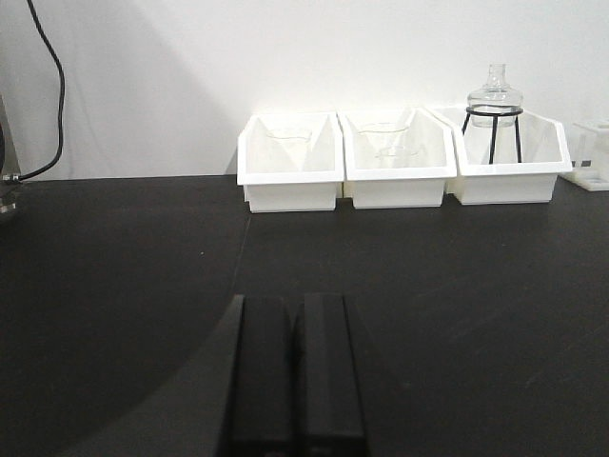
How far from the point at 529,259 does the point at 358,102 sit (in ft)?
1.409

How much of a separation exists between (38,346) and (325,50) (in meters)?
0.629

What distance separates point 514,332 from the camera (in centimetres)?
42.0

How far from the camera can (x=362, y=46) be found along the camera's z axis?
2.687 ft

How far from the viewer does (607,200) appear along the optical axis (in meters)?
0.694

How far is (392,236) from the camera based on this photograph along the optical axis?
0.615m

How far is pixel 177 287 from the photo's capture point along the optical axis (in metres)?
0.521

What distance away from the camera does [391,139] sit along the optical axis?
2.522 ft

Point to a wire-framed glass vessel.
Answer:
(493, 96)

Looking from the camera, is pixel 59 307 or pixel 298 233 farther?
pixel 298 233

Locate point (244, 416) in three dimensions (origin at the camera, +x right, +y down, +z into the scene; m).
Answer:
(-0.008, 0.034, 0.078)

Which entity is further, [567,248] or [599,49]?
[599,49]

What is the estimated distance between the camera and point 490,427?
32.5cm

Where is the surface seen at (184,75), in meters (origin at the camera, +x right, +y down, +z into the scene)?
(-0.194, -0.237, 0.845)

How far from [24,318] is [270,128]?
51.0cm

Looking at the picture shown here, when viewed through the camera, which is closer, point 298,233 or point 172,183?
point 298,233

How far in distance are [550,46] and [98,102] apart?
803 mm

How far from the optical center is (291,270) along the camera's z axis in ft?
1.778
